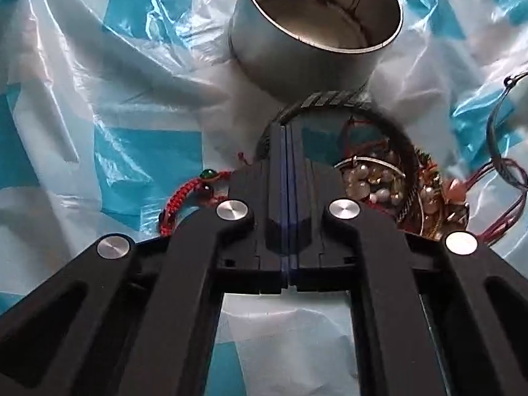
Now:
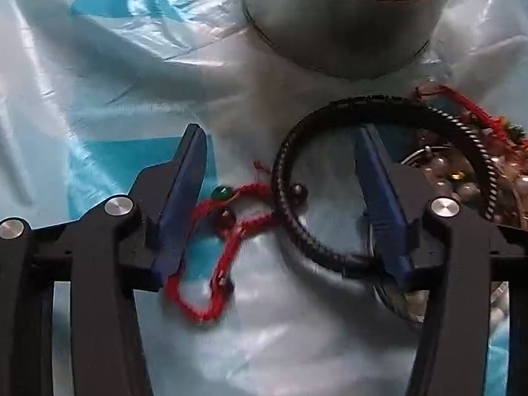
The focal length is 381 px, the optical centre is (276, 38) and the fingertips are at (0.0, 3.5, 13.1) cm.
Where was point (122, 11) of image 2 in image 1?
[141, 34]
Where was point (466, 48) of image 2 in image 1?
[393, 94]
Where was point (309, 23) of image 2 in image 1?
[277, 62]
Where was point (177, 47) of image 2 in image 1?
[181, 67]
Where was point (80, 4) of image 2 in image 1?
[108, 23]
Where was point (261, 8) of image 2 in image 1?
[243, 47]
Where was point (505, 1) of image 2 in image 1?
[430, 61]
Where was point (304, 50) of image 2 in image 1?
[272, 81]
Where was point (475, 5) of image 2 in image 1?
[405, 62]
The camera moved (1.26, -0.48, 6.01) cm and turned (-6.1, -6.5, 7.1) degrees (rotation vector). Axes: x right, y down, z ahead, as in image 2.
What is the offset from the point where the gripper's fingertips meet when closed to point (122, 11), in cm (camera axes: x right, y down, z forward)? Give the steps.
In image 1: (141, 34)
Lens distortion: small
With the camera's turn undone = (141, 34) rotated by (6.1, 6.5, -7.1) degrees = (185, 8)
Disparity in x = 185 - 122 = 63 px
Pixels from centre = 185 - 276 = -91 px
Depth = (focal length * move right - pixels from centre * move ahead) / disparity = (381 * 1.26 - (-91) * 6.01) / 63 = (480.06 - (-546.91)) / 63 = 1026.97 / 63 = 16.3 cm
Right of the camera: about -7.1 cm
Down from the camera: about -1.2 cm
Offset = (right, down, depth) - fingertips = (-7.1, -1.2, 16.3) - (0.0, 3.5, 13.1) = (-7.1, -4.7, 3.2) cm
If I closed now, would that point be between the fingertips? no
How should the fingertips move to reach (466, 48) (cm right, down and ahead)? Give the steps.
In image 1: (393, 94)
Lens distortion: too large to triangulate
Depth by eye: about 16.4 cm
Right of the camera: about 8.9 cm
Down from the camera: about 0.5 cm
Offset = (right, down, depth) - fingertips = (8.9, 0.5, 16.4) - (0.0, 3.5, 13.1) = (8.9, -3.0, 3.3) cm
If I closed now, would that point be between the fingertips? no
